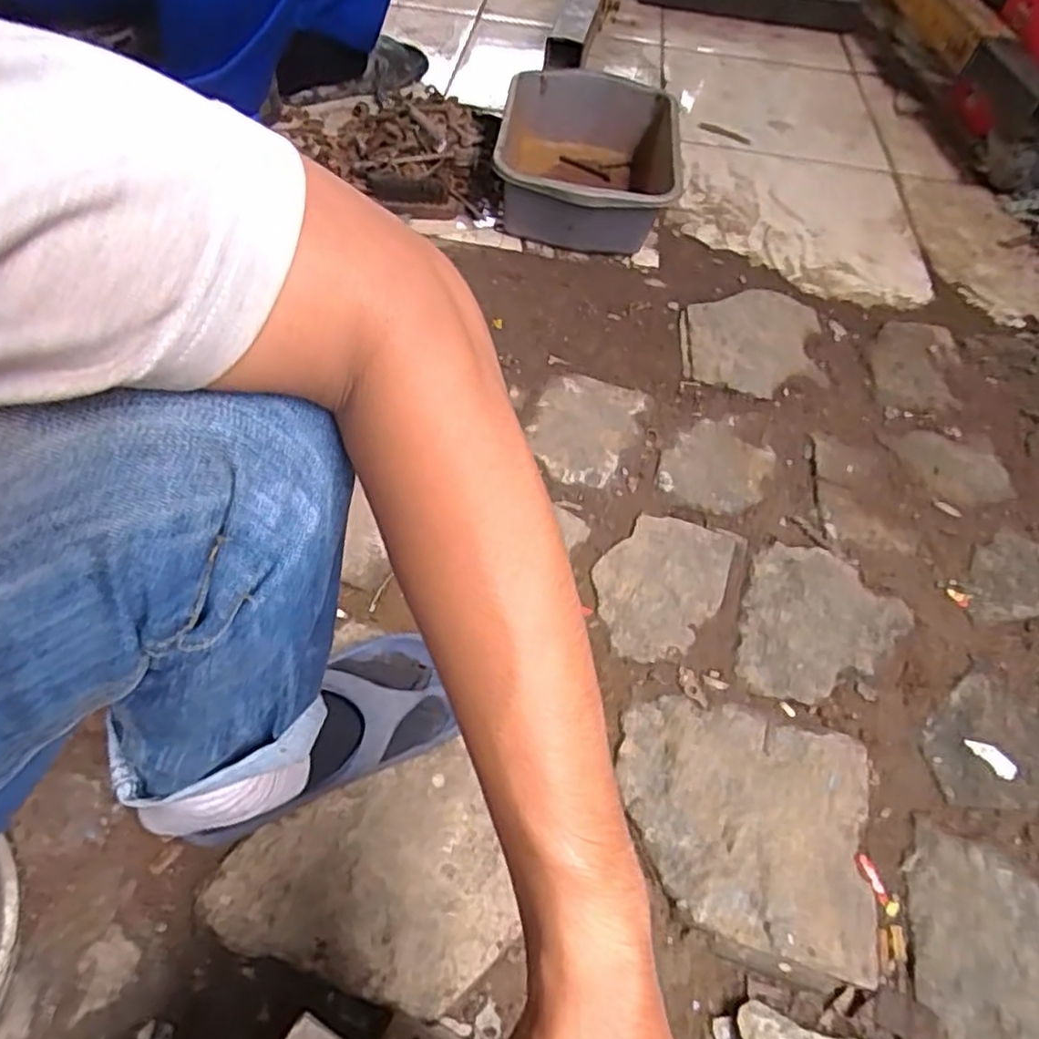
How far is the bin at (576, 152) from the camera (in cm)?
109.8
